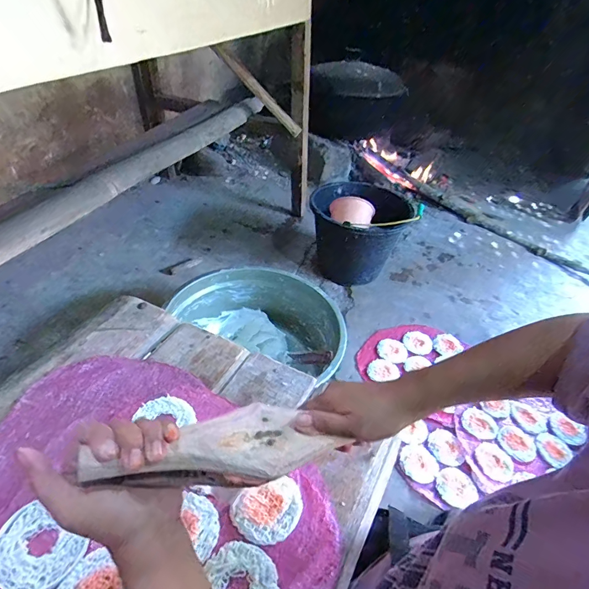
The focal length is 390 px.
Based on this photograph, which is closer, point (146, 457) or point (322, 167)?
point (146, 457)

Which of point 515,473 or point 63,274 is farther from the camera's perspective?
point 63,274

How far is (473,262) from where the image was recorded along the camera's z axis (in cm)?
145.8

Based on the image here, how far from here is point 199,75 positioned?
1.747 m

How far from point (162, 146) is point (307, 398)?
2.736 ft

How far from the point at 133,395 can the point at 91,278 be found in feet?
2.654

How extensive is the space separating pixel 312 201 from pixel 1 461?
999 mm

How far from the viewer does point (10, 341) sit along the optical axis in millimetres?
1006

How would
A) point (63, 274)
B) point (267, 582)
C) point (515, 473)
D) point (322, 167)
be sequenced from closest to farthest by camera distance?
point (267, 582), point (515, 473), point (63, 274), point (322, 167)

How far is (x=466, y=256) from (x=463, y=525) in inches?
52.10

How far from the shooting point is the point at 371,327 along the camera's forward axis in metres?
1.167

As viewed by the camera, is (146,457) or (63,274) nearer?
(146,457)

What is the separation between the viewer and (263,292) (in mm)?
1061

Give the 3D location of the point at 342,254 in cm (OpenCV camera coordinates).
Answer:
(15.8, -13.2, 128.7)

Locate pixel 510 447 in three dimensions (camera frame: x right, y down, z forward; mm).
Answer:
(490, 348, 886)

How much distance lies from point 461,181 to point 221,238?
1.277 meters

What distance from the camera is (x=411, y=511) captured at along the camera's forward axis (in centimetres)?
75.1

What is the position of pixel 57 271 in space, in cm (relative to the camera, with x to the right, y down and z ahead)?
(-75.7, -7.5, 124.4)

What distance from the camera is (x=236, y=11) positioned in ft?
2.687

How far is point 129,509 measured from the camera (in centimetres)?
29.0

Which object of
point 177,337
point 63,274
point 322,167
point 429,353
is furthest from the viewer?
point 322,167

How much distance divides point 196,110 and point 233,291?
0.782 meters

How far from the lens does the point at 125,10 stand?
0.600 metres
